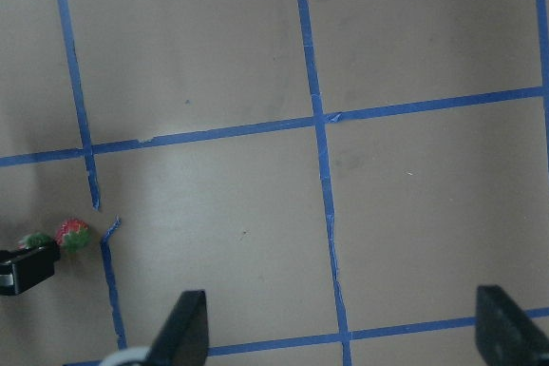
**Question:** Is the gripper to the left of the strawberry at (72, 237) in the image?
A. Yes
B. No
**Answer:** B

**Question:** Give the along-axis distance from the fingertip plane to the strawberry at (72, 237).
A. 15.1 centimeters
B. 26.8 centimeters
**Answer:** B

